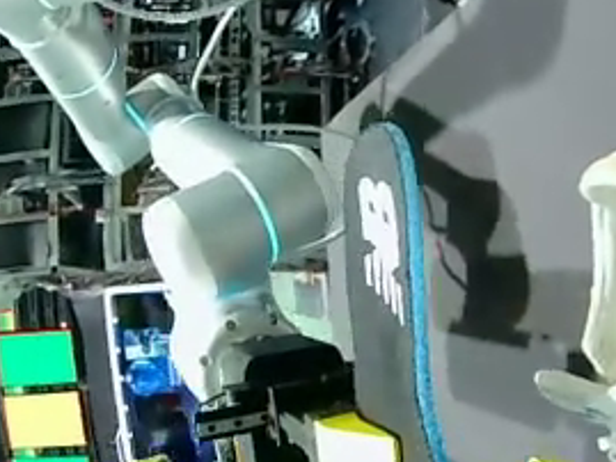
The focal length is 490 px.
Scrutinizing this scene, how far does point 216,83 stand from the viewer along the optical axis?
8.178ft

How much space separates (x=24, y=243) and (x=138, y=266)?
612 millimetres

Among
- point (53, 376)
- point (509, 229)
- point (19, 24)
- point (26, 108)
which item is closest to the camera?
point (19, 24)

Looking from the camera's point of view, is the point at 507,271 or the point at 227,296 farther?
the point at 507,271

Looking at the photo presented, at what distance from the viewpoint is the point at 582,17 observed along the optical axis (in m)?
0.36

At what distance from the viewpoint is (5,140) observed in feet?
6.88

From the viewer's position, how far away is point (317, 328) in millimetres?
3654

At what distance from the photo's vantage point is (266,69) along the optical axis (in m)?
2.59

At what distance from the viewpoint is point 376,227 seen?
18.7 cm

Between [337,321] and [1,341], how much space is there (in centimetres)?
654.4

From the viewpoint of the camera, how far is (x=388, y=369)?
0.589 ft

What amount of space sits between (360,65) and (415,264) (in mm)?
2688

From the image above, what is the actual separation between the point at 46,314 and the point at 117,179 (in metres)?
4.82

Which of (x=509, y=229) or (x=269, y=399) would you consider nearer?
(x=269, y=399)

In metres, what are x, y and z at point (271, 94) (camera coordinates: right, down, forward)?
(-0.211, -0.748, 2.590)

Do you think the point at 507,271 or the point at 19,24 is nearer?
the point at 19,24

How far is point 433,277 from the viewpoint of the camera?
0.64 metres

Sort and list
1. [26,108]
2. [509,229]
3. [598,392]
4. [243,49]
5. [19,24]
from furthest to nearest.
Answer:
[243,49] > [26,108] > [509,229] > [19,24] > [598,392]

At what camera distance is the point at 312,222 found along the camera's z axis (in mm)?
443

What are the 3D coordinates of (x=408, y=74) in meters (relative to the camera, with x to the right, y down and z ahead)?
(0.144, -0.237, 0.689)

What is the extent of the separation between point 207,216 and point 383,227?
24.7 cm

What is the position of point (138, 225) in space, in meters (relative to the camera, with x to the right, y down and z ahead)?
(-0.846, -0.045, 2.325)

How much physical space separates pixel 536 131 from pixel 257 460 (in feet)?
1.28
